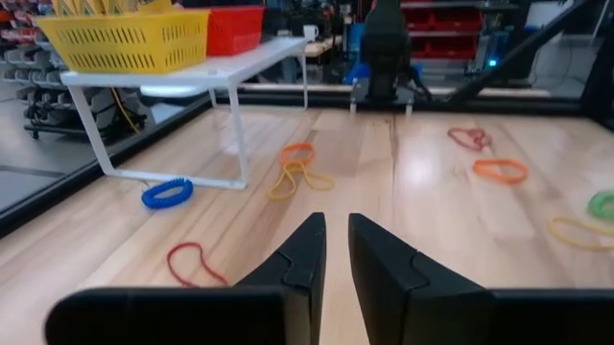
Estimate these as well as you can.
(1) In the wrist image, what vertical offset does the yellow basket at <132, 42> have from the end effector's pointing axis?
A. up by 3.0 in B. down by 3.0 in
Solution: A
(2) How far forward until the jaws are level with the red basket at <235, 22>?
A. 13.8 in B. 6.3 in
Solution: A
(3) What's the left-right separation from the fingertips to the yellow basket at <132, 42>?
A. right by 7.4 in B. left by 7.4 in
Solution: B
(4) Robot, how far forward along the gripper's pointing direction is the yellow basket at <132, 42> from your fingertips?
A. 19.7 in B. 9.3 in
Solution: B
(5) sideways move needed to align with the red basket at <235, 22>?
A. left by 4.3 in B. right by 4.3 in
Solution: A
